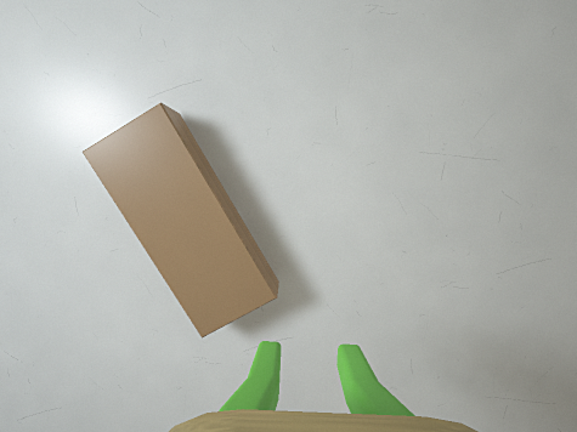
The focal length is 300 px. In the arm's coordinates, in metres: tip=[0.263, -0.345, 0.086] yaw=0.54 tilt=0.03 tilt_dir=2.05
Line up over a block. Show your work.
Block: pixel (184, 219)
Spot straight below the gripper: (299, 272)
Gap right in the picture ≈ -0.078 m
Gap up in the picture ≈ 0.043 m
Picture right, in the arm's axes = (cos(yaw), sin(yaw)) = (cos(0.54), sin(0.54)) = (0.858, 0.514)
Picture up, in the arm's axes = (-sin(yaw), cos(yaw)) = (-0.514, 0.858)
Move = gap right · picture right + gap up · picture up = -0.078 · (0.858, 0.514) + 0.043 · (-0.514, 0.858) = (-0.089, -0.003) m
Target = tip + move = (0.263, -0.345) + (-0.089, -0.003) = (0.174, -0.348) m
Distance to move = √((-0.089)² + (-0.003)²) = 0.089 m
Already lined up (within 0.02 m)? 0.089 ≥ 0.02, so no
